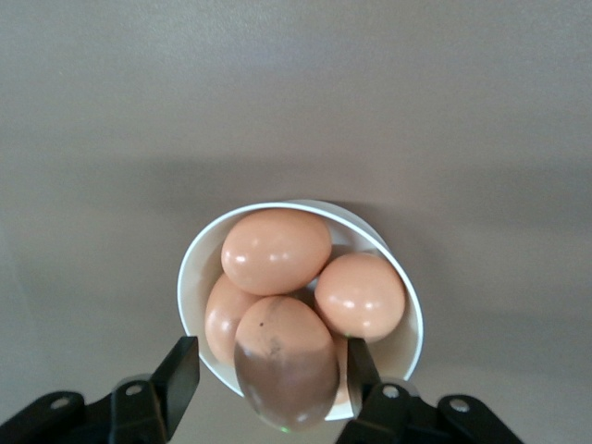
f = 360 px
[request] Point to an egg. It may not be in the frame, in which case answer null.
[reply] (285,360)
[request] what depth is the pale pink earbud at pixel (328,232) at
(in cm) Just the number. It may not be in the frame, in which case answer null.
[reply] null
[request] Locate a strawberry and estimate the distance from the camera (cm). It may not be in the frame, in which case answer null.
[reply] null
